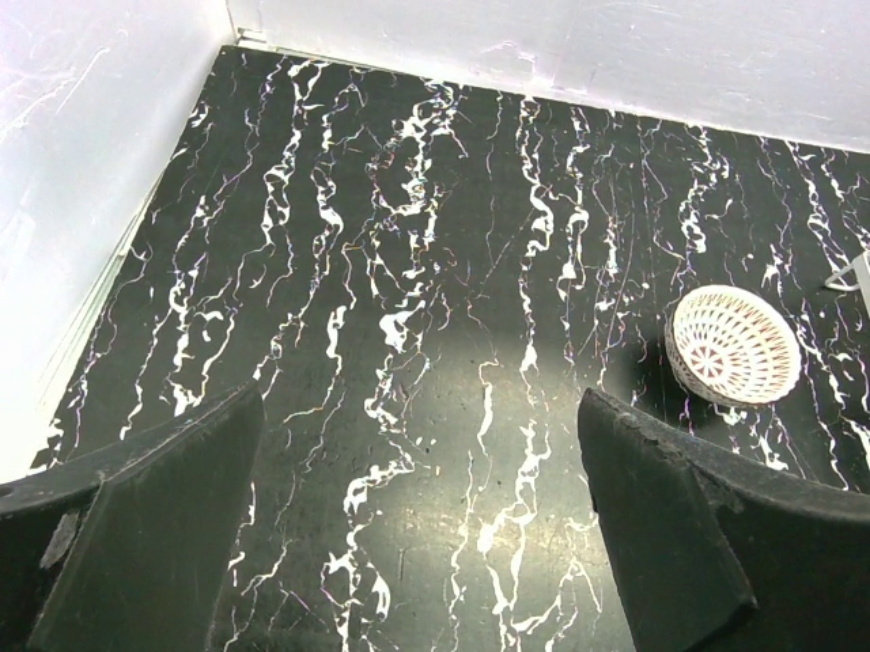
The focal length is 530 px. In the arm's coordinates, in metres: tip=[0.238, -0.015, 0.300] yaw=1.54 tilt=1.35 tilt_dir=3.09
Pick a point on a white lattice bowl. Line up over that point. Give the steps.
White lattice bowl: at (732, 347)
Spot straight below the gripper: (379, 529)
Offset right in the image ≈ 0.316 m
Offset up in the image ≈ 0.163 m
Image right, in the arm's axes = (cos(yaw), sin(yaw)) = (cos(1.54), sin(1.54)) = (0.031, 1.000)
Image up, in the arm's axes = (-sin(yaw), cos(yaw)) = (-1.000, 0.031)
Move = offset right · image right + offset up · image up = 0.316 · (0.031, 1.000) + 0.163 · (-1.000, 0.031) = (-0.153, 0.321) m
New position = tip + move = (0.238, -0.015) + (-0.153, 0.321) = (0.085, 0.306) m
Length of the move = √((-0.153)² + 0.321²) = 0.356 m
Lined up to begin with (within 0.02 m)? 0.356 ≥ 0.02, so no
